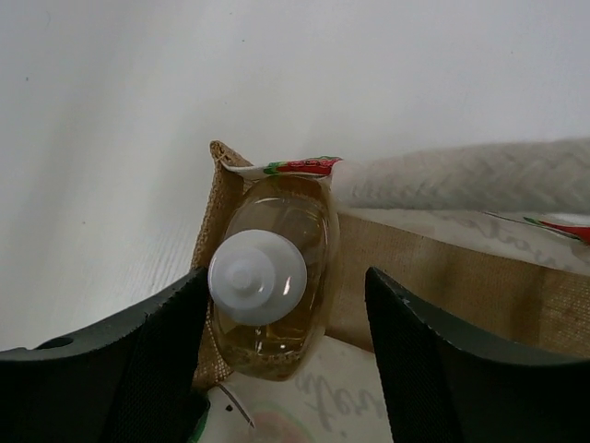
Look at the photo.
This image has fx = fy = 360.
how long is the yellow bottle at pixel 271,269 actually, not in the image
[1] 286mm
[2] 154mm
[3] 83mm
[3] 83mm
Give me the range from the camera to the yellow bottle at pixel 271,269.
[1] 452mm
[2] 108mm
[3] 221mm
[2] 108mm
